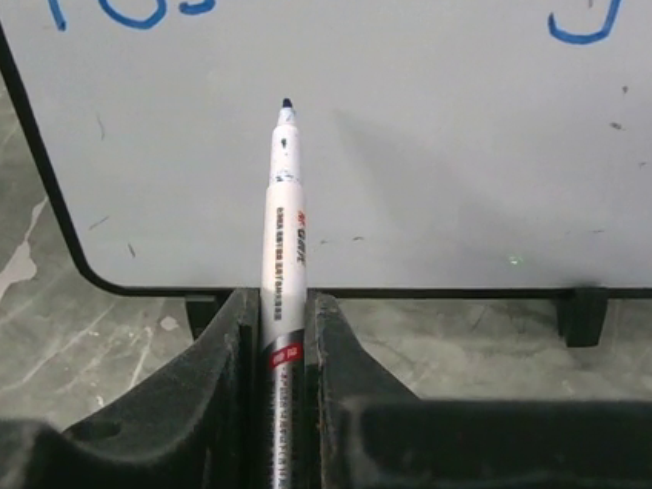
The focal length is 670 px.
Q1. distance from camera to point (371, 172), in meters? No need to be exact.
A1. 0.24 m

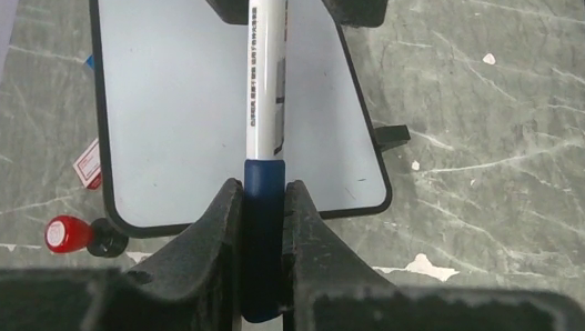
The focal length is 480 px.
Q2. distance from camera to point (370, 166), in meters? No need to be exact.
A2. 0.37 m

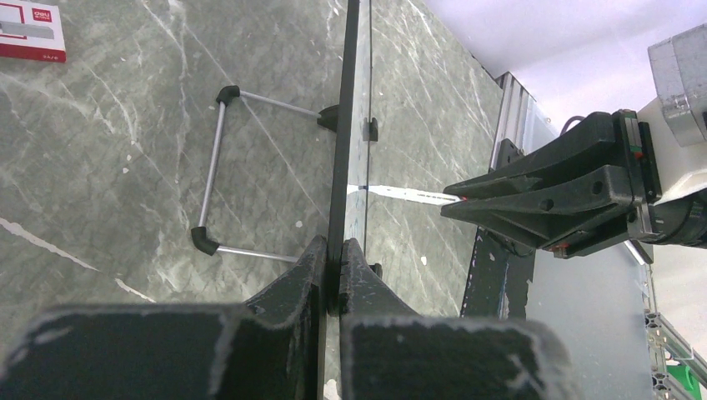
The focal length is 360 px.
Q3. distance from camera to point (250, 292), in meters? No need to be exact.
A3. 0.29 m

